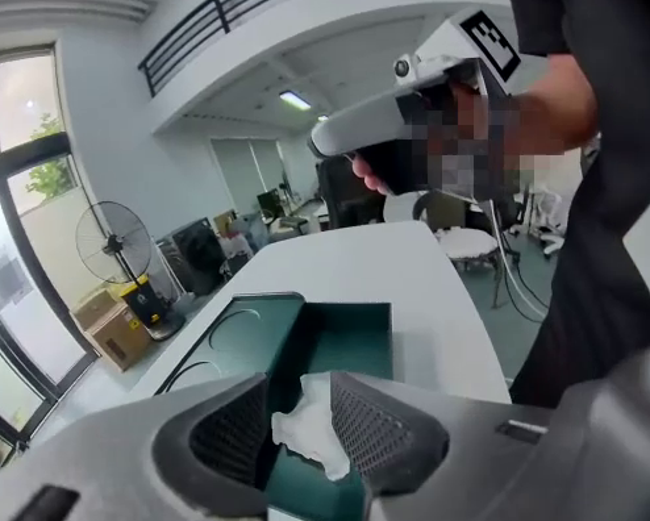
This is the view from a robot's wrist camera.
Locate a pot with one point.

No pot visible

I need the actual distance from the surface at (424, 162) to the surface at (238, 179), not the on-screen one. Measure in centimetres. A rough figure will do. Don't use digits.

Four hundred eighty-eight centimetres

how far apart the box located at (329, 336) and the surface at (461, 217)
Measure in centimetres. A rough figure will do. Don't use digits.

One hundred forty-one centimetres

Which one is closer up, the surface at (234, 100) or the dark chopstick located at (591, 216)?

No dark chopstick in view

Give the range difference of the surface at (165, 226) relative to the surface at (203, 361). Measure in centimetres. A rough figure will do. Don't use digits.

Two hundred thirteen centimetres

